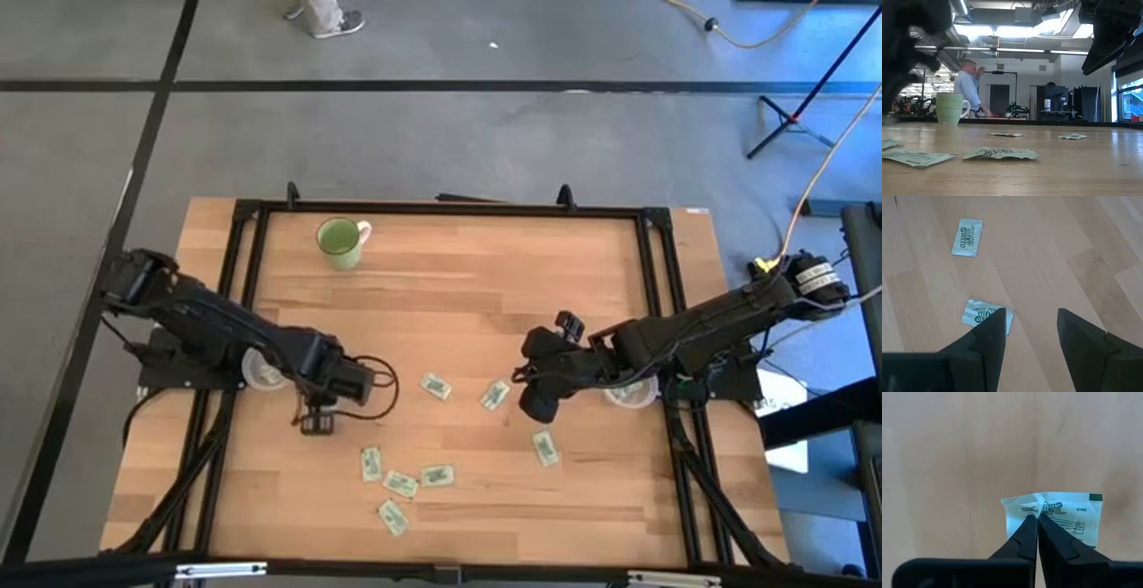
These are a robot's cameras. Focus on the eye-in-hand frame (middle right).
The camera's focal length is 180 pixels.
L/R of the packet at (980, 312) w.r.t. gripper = left
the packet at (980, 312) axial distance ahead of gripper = 0.11 metres
